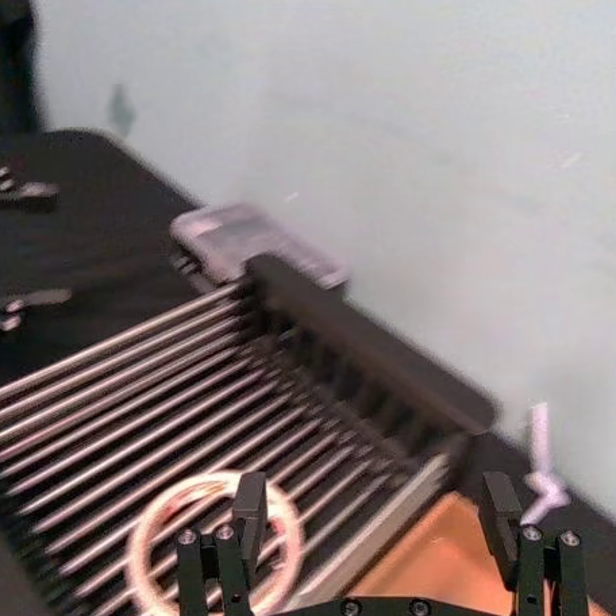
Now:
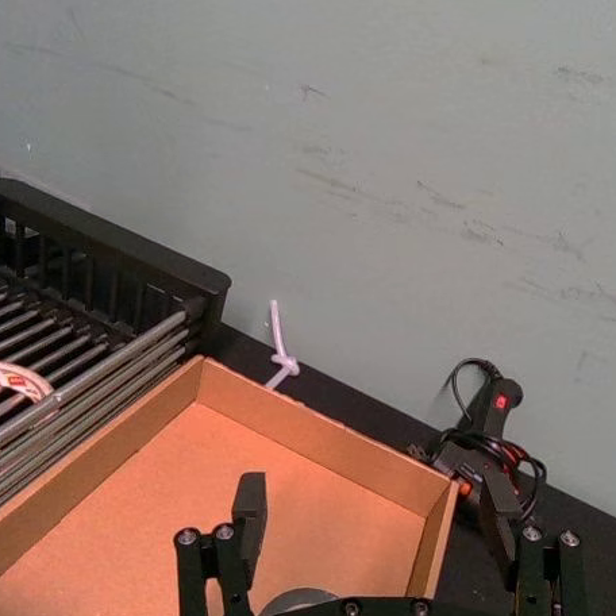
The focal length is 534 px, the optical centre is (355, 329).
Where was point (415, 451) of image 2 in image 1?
out of view
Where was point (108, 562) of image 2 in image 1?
out of view
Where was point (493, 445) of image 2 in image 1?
out of view
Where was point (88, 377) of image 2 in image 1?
[337, 565]
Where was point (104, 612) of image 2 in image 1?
out of view
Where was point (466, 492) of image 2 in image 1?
out of view
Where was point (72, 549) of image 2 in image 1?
out of view
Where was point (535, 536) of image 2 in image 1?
on the gripper
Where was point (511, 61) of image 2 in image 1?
out of view
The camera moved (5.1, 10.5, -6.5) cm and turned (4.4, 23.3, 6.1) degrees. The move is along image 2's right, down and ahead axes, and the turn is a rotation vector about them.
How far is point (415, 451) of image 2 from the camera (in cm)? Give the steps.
In image 1: out of view, so can't triangulate
Depth by eye ~ 39.9 cm
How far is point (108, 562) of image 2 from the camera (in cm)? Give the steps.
In image 1: out of view, so can't triangulate
Depth by eye ~ 27.4 cm
